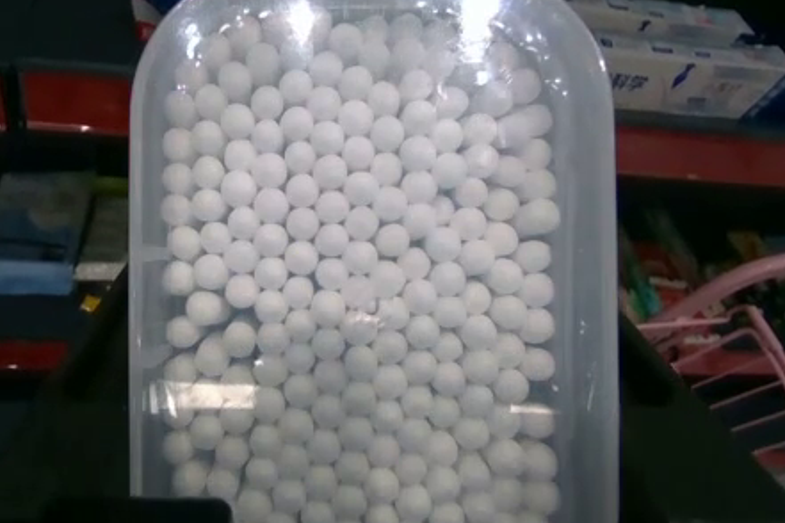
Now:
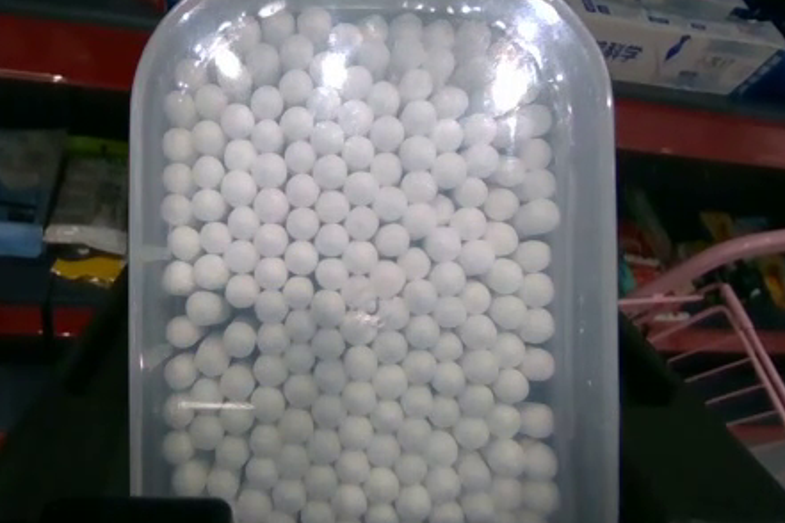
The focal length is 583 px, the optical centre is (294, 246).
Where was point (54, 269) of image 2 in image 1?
[84, 306]
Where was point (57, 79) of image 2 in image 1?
[85, 129]
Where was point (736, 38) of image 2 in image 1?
[742, 64]
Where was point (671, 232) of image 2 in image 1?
[698, 253]
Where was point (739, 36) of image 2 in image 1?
[745, 62]
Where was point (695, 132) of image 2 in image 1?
[707, 156]
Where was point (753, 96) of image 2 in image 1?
[766, 119]
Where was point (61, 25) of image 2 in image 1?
[89, 80]
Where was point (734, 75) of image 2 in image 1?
[743, 99]
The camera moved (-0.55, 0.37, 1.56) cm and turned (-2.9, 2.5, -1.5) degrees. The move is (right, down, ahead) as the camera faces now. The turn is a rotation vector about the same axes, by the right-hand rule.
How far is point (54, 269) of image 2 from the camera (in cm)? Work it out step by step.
Same point in image 1: (84, 306)
Lens distortion: small
With the camera's turn undone = (84, 306) rotated by (2.9, -2.5, 1.5) degrees = (54, 271)
Parallax in y = 271 - 269 = 2 px, too small to triangulate
Depth ~ 73.4 cm
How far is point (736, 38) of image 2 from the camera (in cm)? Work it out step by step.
Same point in image 1: (742, 64)
Lens distortion: too large to triangulate
Depth ~ 45.3 cm
